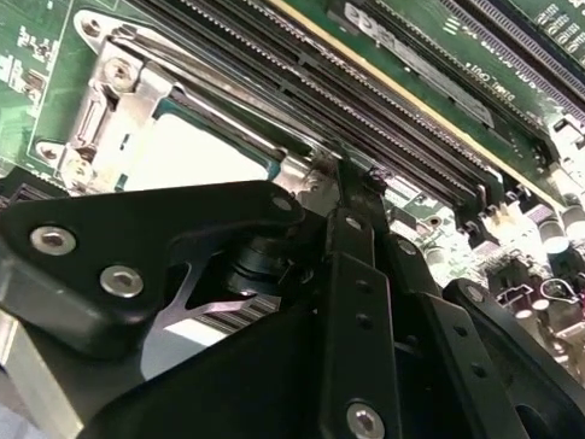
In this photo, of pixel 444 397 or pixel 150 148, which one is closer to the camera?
pixel 444 397

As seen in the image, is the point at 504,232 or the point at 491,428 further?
the point at 504,232

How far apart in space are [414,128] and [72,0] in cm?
10.3

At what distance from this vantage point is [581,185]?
0.492ft

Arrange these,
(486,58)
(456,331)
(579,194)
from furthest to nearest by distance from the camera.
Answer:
(579,194), (486,58), (456,331)

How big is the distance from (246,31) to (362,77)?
0.113 feet

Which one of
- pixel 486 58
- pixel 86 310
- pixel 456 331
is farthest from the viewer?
pixel 486 58

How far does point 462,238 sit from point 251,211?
0.330 feet

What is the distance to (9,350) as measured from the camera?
7.5cm

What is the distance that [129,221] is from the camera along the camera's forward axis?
8.4cm

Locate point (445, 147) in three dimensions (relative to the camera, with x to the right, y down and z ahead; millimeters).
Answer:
(47, -22, 145)

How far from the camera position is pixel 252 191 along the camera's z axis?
0.366 feet

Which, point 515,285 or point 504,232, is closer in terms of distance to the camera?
point 504,232

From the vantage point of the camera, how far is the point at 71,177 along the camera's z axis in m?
0.173

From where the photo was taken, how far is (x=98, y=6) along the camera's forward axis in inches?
5.25

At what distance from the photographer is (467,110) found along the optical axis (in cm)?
11.4

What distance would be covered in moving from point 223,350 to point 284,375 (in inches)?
0.40

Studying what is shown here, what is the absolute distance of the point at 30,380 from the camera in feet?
0.234

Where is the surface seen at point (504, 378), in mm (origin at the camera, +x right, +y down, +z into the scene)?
(45, 33, 98)

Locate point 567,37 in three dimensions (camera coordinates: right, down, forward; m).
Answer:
(0.071, -0.047, 0.119)

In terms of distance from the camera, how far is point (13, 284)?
0.069m
